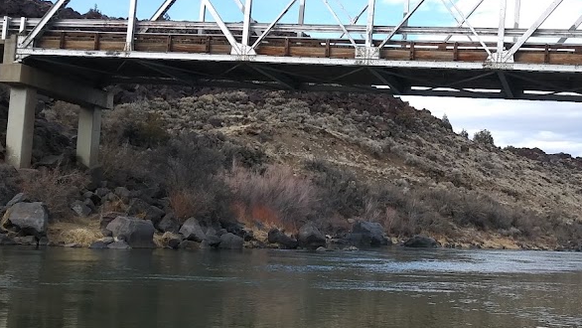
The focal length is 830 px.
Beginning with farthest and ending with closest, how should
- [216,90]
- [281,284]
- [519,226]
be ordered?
[216,90] > [519,226] > [281,284]

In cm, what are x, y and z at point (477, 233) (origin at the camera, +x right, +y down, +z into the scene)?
(1351, 503, 5905)

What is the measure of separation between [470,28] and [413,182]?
41.5m

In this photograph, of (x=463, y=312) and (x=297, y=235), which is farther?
(x=297, y=235)

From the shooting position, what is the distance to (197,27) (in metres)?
35.0

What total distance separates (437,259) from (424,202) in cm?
2802

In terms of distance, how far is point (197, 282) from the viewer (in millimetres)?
16571

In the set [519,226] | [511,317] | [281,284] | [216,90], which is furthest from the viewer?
[216,90]

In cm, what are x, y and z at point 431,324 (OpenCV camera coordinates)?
(193, 220, 1123)

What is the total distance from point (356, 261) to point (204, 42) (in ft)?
39.6

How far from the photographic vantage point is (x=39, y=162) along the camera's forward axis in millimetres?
37777

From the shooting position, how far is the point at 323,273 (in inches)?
810

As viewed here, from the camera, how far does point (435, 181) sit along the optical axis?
7384cm

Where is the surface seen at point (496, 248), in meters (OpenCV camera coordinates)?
(13.58, 5.65, 53.80)

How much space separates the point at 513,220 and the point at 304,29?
37465 millimetres

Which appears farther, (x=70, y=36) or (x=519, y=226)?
(x=519, y=226)

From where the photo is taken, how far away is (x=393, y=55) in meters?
30.4

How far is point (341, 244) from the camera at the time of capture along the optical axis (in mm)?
40403

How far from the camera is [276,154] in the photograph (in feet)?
203

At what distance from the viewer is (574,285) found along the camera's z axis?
1949cm

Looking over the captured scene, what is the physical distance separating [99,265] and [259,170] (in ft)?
102

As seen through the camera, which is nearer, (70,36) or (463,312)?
(463,312)

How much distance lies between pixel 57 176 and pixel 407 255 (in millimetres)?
14544
